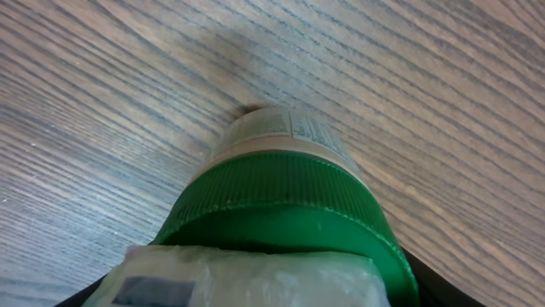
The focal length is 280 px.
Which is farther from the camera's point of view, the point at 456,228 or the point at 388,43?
the point at 456,228

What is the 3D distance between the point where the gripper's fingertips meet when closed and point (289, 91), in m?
0.096

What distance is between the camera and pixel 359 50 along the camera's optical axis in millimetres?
161

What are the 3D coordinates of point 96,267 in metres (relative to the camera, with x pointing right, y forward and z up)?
(-0.111, 0.171, -0.071)

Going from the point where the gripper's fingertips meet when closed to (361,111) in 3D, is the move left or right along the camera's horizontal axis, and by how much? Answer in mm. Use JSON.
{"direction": "right", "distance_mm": 55}

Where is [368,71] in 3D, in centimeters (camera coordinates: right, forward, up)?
(5.7, 16.4, 4.9)

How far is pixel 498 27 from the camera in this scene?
0.169 metres

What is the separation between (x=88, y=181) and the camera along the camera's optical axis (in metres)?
0.157

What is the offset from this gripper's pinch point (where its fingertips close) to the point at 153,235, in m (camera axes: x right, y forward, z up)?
(-0.074, 0.077, -0.017)

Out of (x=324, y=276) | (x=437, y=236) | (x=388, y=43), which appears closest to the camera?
(x=324, y=276)

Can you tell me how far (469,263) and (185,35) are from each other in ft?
0.852

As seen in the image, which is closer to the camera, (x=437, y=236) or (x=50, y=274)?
(x=50, y=274)

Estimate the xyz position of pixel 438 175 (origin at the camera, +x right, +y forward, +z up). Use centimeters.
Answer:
(11.5, 19.0, -1.5)

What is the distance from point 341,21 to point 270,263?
0.463ft

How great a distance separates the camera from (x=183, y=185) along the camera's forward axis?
0.544 feet

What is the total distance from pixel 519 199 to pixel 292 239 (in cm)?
23.0

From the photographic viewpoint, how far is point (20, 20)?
0.133 metres

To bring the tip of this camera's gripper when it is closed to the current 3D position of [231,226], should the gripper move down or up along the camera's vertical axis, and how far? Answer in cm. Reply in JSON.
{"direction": "up", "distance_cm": 1.7}

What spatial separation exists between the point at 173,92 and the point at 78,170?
0.070 m

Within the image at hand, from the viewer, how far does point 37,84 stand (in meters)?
0.141

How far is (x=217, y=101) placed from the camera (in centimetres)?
15.6

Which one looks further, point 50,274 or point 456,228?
point 456,228

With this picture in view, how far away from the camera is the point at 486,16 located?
0.167 meters

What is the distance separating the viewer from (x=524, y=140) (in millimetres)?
193

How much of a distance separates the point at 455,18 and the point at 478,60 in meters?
0.032

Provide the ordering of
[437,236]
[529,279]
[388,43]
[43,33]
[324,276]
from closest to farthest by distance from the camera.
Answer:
1. [324,276]
2. [43,33]
3. [388,43]
4. [437,236]
5. [529,279]
